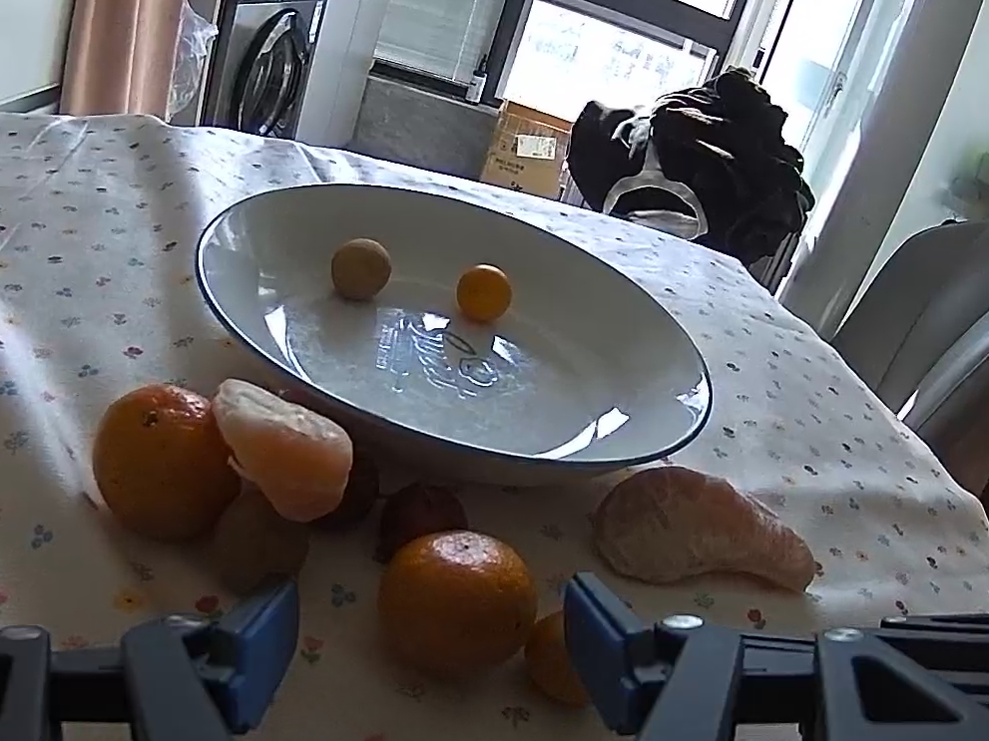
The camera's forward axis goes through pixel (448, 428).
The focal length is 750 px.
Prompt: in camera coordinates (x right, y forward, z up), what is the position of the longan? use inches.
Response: (-1.3, 12.6, 2.4)

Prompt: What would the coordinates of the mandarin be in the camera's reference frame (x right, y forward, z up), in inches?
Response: (0.2, 6.7, -1.8)

